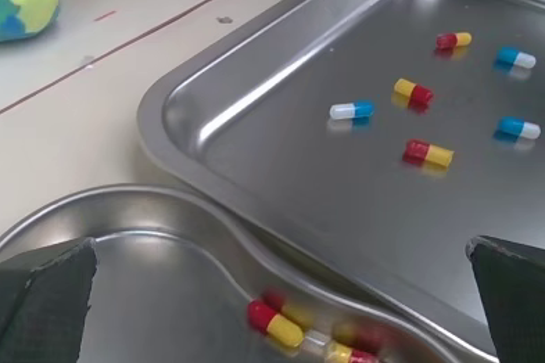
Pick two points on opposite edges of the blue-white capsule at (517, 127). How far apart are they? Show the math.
True size ~ 1.9 cm
Edges: (500, 123), (538, 134)
Size in pixels = sqrt((538 - 500)**2 + (134 - 123)**2) = 40 px
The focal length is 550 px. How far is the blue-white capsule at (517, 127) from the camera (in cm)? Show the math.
Depth = focal length * true size / size in pixels = 550 * 1.9 / 40 = 26.1 cm
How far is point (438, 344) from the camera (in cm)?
16.5
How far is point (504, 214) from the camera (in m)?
0.231
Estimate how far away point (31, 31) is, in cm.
29.7
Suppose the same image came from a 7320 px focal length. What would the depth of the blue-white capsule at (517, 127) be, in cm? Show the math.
Depth = focal length * true size / size in pixels = 7320 * 1.9 / 40 = 347.7 cm
